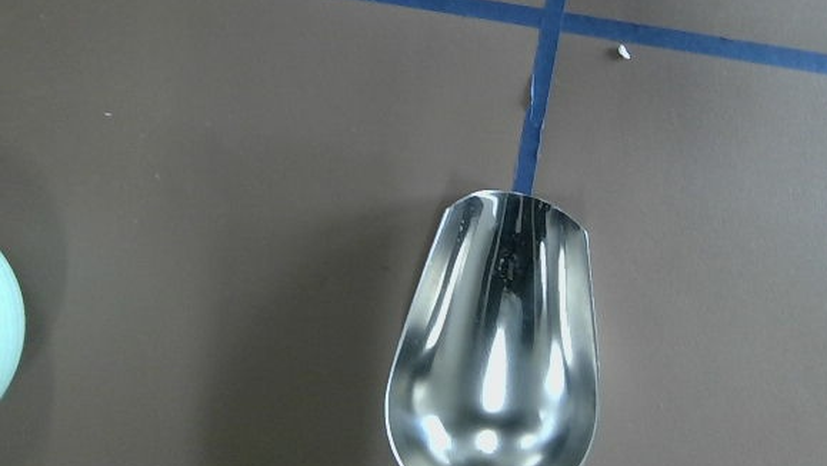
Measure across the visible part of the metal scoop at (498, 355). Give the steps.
Physical span: about 9.5 cm
Edges: (405, 327), (597, 386)
Span in pixels = sqrt((597 - 405)^2 + (386 - 327)^2) = 201 px
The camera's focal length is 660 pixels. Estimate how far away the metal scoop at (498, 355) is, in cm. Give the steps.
Depth = focal length * physical span / span in pixels = 660 * 9.5 / 201 = 31.2 cm
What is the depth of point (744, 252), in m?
0.333
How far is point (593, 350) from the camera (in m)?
0.317
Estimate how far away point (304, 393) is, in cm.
33.9
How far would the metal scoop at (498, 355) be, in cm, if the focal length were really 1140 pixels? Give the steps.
Depth = focal length * physical span / span in pixels = 1140 * 9.5 / 201 = 53.9 cm
